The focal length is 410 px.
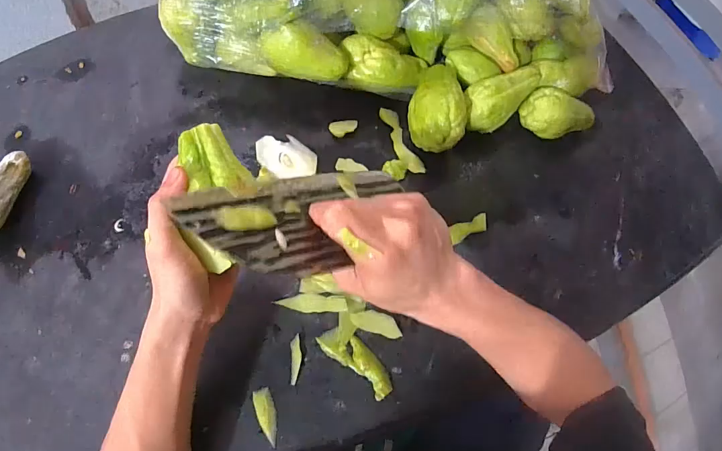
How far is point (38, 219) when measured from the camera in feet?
1.29

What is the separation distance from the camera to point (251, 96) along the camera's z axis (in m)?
0.53

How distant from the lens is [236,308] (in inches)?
15.03

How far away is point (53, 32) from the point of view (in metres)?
0.95

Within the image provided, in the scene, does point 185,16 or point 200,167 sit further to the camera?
point 185,16

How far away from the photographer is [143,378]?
0.844 ft

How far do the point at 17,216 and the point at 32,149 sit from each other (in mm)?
116

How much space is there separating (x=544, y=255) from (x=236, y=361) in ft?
1.17

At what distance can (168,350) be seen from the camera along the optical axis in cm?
26.6

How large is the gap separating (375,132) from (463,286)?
269mm

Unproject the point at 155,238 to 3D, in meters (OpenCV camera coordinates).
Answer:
(-0.131, 0.009, 0.241)

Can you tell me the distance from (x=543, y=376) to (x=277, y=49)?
0.44 m

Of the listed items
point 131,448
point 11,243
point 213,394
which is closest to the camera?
point 131,448

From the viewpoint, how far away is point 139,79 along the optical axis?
1.690 ft

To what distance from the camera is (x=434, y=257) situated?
291mm

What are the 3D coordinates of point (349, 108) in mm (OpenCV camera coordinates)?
(-14, -153, 527)

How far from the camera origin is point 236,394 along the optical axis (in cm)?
34.4

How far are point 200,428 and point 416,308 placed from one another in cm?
22.6

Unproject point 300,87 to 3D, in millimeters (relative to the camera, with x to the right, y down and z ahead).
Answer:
(-80, -188, 535)

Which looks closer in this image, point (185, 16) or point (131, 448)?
point (131, 448)

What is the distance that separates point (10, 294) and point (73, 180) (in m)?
0.17

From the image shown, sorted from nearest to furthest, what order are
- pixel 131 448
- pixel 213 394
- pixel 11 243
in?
pixel 131 448, pixel 213 394, pixel 11 243
